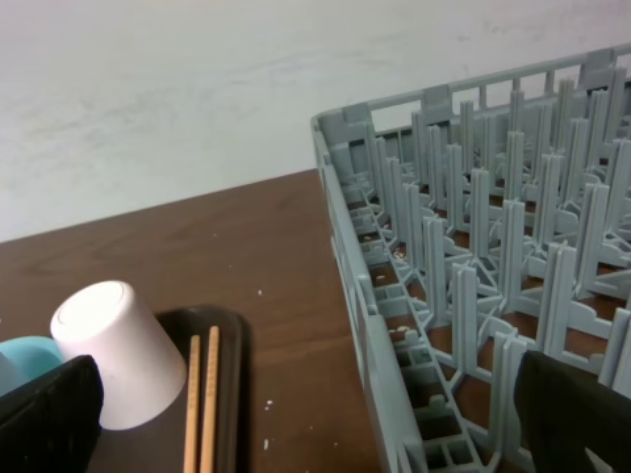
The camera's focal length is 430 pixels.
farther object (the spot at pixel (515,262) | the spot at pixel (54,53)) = spot at pixel (54,53)
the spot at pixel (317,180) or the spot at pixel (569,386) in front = spot at pixel (569,386)
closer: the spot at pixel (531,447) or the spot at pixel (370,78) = spot at pixel (531,447)
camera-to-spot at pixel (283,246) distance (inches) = 18
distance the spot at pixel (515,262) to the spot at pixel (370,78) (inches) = 14
